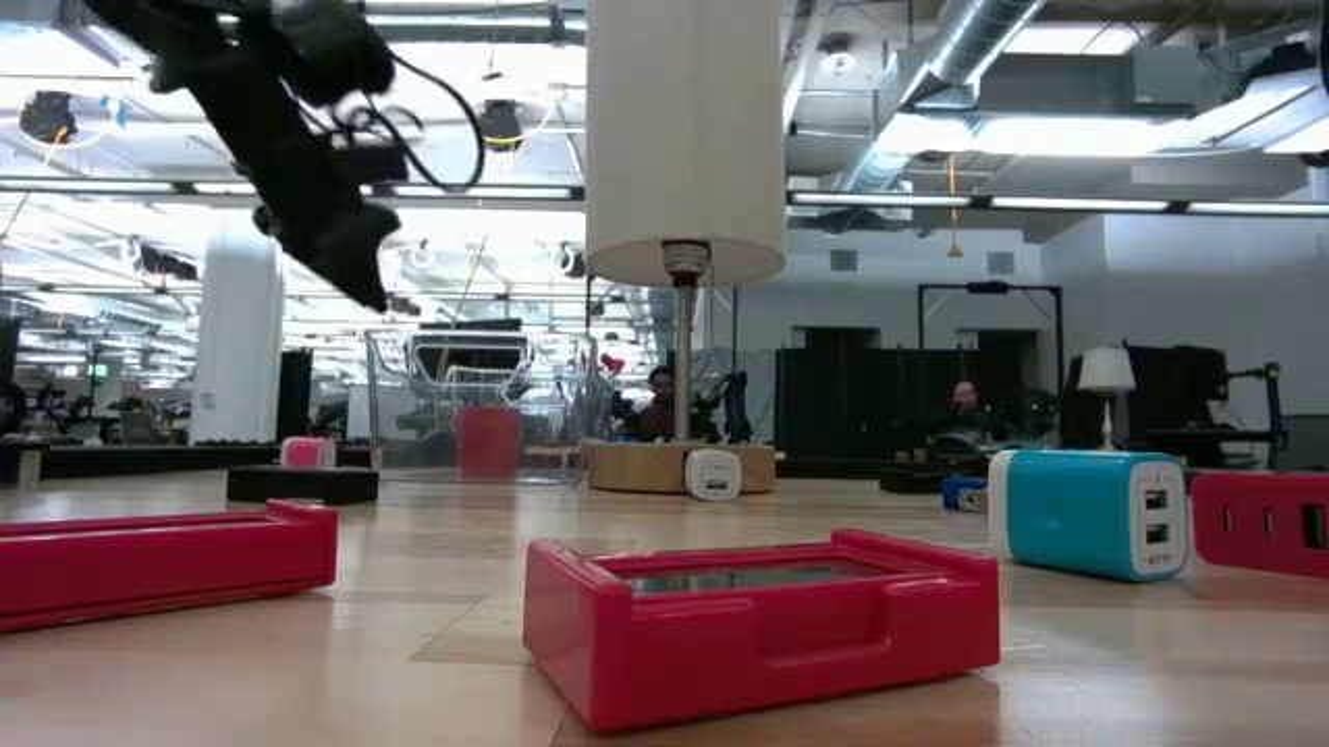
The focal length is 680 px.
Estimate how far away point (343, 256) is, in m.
0.471
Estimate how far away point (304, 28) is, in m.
0.487
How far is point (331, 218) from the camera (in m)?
0.480
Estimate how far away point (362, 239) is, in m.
0.477
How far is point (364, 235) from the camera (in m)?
0.477
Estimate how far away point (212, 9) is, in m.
0.446
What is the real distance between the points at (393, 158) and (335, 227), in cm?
10.6
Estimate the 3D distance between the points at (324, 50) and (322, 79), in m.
0.020
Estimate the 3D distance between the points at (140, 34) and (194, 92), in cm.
5.8
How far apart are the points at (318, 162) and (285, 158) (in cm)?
2.4
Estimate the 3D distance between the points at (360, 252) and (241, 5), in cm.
17.6
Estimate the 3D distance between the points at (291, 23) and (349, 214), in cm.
15.4
